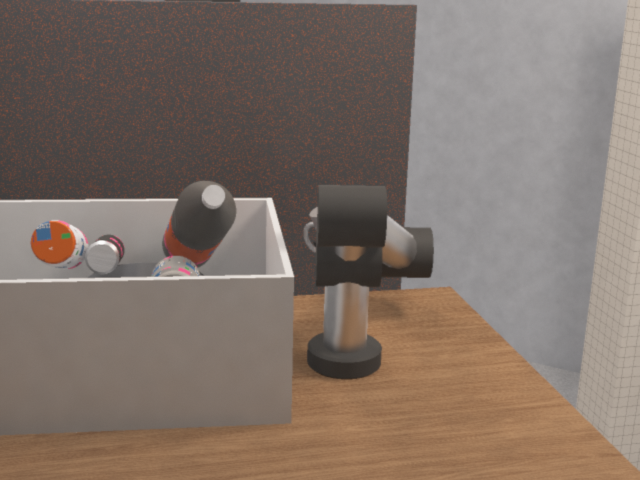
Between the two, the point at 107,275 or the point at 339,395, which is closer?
the point at 339,395

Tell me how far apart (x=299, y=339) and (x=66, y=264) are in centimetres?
41.1

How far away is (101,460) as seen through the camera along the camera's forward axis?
114.9 centimetres

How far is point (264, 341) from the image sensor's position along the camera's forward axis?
1.208 m

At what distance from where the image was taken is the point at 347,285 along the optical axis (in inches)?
53.55

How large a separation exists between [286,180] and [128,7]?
0.500 metres

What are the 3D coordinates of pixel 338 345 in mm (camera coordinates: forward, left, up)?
(1393, -29, -166)

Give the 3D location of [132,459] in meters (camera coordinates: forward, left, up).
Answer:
(1.153, 0.243, -0.285)

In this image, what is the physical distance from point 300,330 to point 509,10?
2120 millimetres

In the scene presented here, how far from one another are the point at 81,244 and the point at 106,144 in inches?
21.62

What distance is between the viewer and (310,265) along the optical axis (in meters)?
2.074

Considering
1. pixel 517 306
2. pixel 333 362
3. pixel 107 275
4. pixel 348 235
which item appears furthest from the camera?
pixel 517 306

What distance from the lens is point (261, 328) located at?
1.201 meters

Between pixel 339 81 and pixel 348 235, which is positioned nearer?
pixel 348 235

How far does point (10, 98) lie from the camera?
181.1 centimetres

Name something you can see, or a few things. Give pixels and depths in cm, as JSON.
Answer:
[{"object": "bottle", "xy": [199, 222], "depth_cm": 125.8}, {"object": "jar", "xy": [59, 244], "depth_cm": 134.0}]

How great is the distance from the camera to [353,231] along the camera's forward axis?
4.213 ft

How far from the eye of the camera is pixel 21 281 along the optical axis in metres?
1.142
